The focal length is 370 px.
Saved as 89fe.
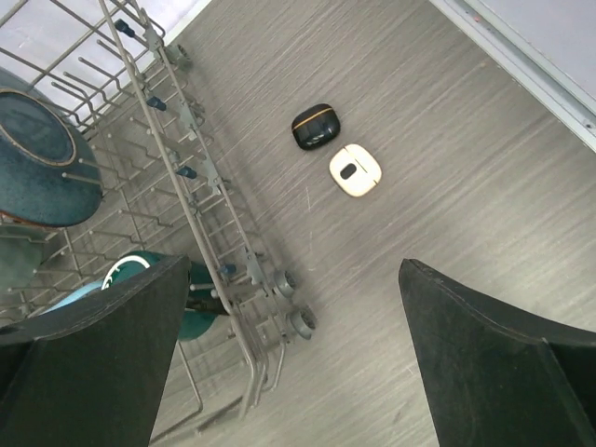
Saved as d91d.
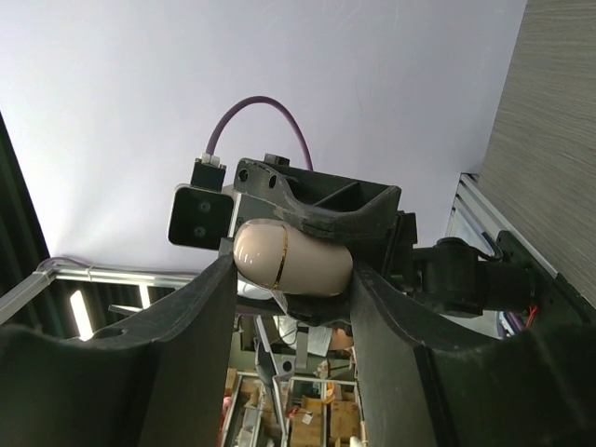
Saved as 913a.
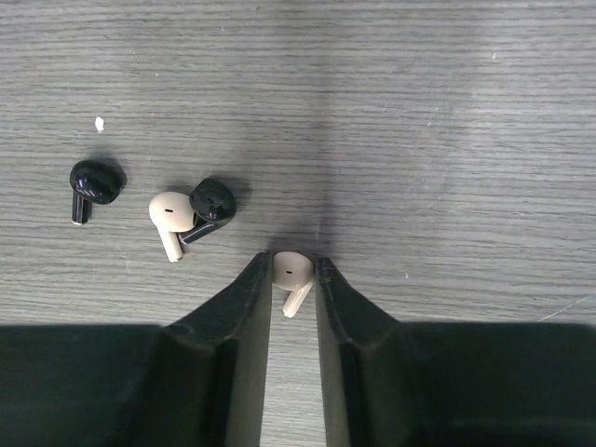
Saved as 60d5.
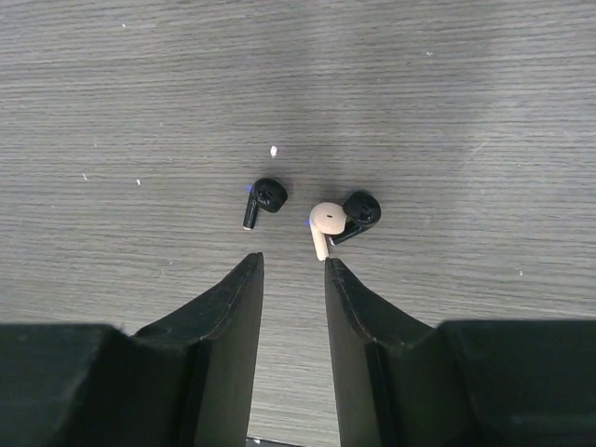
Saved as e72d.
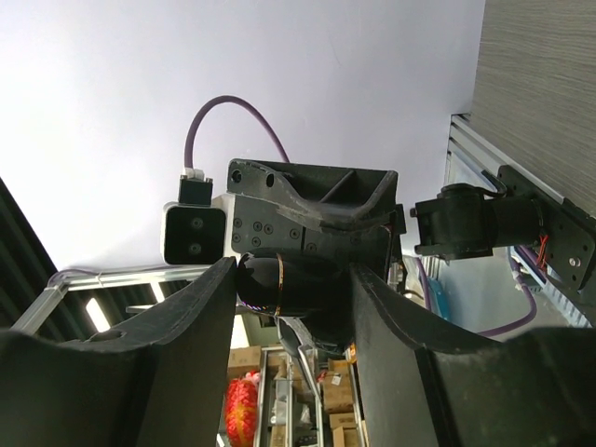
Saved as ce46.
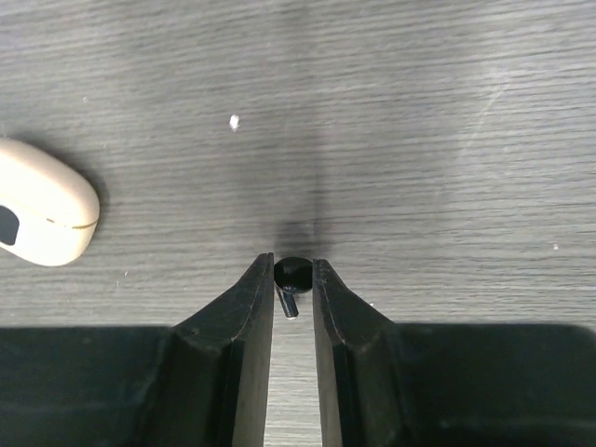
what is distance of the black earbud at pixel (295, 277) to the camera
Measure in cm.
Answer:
14.7
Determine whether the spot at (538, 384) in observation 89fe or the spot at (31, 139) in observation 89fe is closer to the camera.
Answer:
spot at (538, 384) in observation 89fe
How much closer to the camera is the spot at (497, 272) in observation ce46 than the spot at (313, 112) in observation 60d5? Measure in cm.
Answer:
2.4
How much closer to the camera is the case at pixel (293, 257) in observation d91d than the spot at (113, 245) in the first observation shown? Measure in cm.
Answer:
36.5
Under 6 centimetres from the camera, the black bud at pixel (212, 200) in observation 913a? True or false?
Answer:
false
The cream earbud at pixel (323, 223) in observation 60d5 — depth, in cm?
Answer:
17.3
